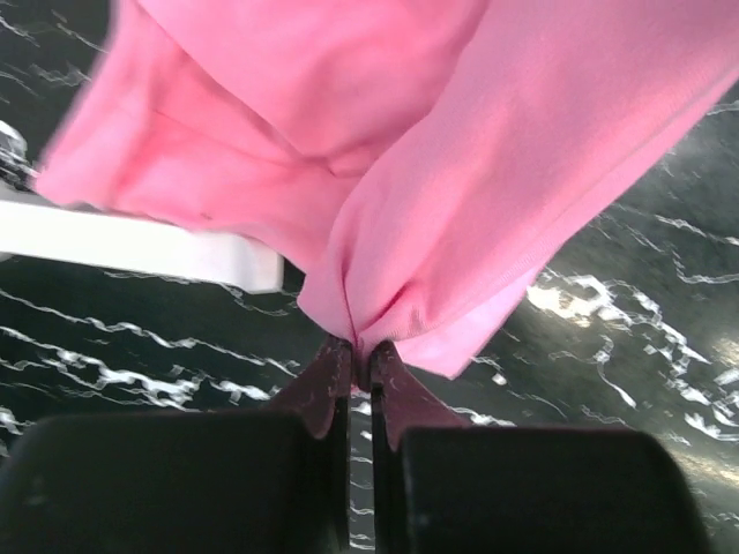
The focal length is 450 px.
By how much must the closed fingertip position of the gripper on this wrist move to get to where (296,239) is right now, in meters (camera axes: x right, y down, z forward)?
(-0.034, -0.039, 0.066)

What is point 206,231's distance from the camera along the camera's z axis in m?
0.225

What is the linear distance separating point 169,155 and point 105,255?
0.065 meters

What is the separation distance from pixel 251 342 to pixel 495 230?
0.182m

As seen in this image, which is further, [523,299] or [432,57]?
[523,299]

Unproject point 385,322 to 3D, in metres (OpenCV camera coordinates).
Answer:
(0.004, 0.012, 0.133)

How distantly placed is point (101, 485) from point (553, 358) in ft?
0.846

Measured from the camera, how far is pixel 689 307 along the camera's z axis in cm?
23.7

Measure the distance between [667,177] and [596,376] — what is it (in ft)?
0.375

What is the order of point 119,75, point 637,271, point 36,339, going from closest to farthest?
point 119,75
point 637,271
point 36,339

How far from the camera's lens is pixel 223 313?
266 mm

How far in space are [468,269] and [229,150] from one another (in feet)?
0.469

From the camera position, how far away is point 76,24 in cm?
21.5

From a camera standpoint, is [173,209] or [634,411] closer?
[173,209]

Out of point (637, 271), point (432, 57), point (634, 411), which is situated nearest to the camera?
point (432, 57)

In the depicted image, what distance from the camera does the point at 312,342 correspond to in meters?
0.267

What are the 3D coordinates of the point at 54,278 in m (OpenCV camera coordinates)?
(-0.191, -0.002, 0.268)

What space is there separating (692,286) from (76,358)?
1.200 ft

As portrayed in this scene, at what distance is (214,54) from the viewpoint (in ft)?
0.676

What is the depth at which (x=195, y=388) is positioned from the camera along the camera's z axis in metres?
0.288

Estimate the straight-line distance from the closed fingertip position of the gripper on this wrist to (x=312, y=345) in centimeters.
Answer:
12.5

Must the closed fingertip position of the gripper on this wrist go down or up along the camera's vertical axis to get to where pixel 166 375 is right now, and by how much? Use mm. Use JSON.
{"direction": "down", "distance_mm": 41}

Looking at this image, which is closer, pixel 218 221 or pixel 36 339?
pixel 218 221

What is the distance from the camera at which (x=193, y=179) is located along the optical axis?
0.221 meters

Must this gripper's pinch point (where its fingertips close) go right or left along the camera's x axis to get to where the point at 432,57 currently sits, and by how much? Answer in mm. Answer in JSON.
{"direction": "right", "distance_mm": 27}

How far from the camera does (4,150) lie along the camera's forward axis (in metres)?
0.242

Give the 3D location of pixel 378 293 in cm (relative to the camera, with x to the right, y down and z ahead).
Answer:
(0.2, 0.4, 13.1)
